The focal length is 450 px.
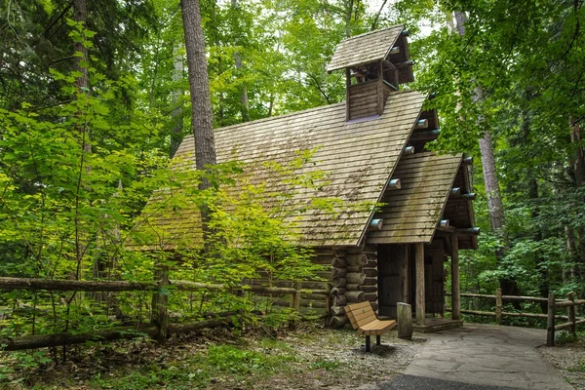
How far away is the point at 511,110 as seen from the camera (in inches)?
631

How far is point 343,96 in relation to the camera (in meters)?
22.3

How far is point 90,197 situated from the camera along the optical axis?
539 cm

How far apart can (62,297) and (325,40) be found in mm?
18456

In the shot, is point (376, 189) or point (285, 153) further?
point (285, 153)

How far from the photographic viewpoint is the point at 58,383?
4.75 m

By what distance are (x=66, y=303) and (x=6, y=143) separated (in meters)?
2.12

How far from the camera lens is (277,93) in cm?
2423

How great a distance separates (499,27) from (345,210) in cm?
624

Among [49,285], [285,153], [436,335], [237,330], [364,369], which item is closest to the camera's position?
[49,285]

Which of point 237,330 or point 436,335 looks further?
point 436,335

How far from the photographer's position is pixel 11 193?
526 cm

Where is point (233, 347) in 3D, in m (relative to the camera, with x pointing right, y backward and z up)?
(-0.94, -7.16, -2.42)

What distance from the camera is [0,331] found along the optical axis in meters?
5.09

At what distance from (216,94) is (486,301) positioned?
15.7m

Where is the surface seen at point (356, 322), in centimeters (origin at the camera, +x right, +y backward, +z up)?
(112, -790, -223)

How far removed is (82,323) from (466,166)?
37.6 ft

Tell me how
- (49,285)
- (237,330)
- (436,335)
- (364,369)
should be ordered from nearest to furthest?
(49,285) < (364,369) < (237,330) < (436,335)

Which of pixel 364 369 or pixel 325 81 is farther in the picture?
pixel 325 81

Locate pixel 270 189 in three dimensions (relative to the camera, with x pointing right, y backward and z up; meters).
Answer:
(-0.69, -14.16, 0.17)

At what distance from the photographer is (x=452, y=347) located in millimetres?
9164

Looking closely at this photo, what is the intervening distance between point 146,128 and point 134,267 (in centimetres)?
186

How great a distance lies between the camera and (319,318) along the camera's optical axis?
1090cm
